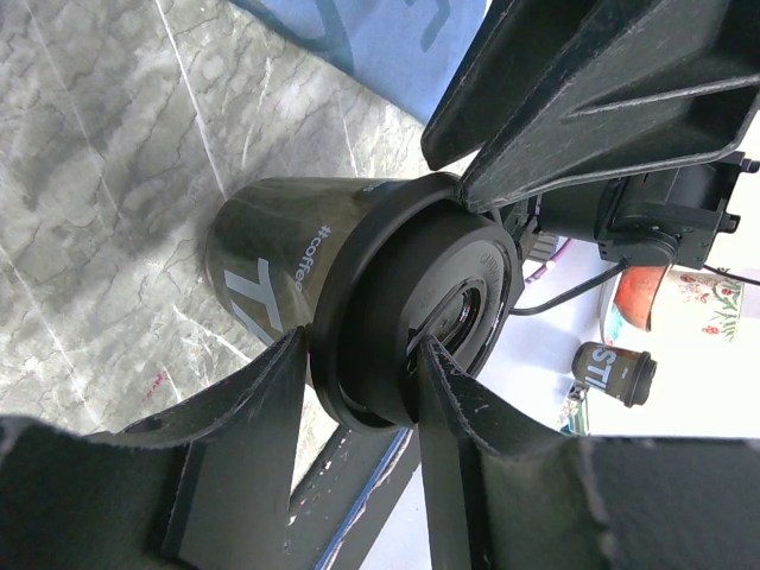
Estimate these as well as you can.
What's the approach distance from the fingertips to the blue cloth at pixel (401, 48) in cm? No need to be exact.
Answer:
About 16 centimeters.
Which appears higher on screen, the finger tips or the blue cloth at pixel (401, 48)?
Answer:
The blue cloth at pixel (401, 48).
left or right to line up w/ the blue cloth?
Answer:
Right.
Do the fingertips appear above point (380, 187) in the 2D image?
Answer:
No.
